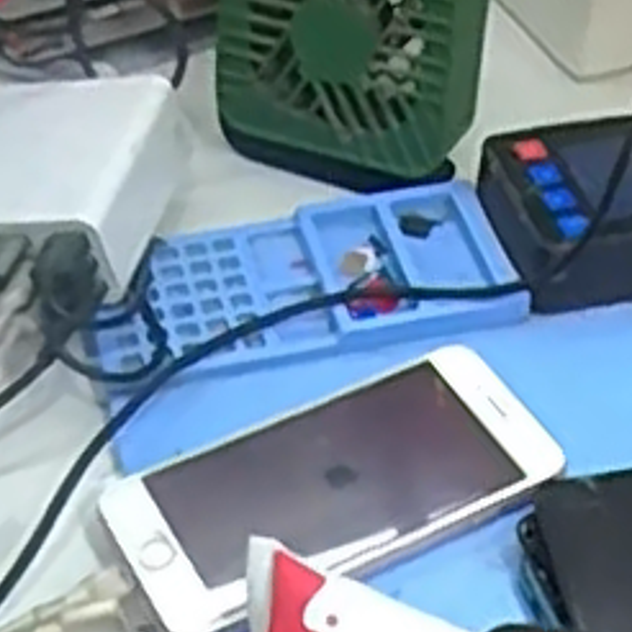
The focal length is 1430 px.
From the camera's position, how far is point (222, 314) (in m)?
0.51

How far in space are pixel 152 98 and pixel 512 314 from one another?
0.15 m

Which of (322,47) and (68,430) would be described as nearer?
(68,430)

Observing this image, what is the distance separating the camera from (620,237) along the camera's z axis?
1.635 ft

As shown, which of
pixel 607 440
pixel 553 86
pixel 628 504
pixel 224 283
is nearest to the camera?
pixel 628 504

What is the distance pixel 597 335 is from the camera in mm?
507

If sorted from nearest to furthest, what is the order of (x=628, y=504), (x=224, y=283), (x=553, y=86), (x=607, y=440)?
(x=628, y=504) < (x=607, y=440) < (x=224, y=283) < (x=553, y=86)

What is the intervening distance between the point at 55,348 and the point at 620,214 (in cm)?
19.8

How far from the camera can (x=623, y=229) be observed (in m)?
0.50

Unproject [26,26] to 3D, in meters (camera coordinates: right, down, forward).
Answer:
(-0.125, -0.125, 0.635)

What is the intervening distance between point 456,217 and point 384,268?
1.61 inches

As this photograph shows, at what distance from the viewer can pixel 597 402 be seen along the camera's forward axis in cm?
48.3

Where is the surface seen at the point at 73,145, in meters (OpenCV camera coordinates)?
(-0.086, -0.061, 0.517)

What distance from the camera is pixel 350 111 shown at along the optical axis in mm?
551

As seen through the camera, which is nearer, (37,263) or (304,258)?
(37,263)

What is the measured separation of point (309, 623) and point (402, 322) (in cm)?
15.7

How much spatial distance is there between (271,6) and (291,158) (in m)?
0.06

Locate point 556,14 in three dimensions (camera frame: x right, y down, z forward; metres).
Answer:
(0.104, -0.130, 0.622)

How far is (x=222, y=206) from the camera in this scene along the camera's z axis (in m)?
0.58

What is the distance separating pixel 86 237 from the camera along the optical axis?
1.557 feet

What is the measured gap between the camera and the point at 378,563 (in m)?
0.43

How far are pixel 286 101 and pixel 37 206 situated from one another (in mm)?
115

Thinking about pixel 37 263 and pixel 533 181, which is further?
pixel 533 181
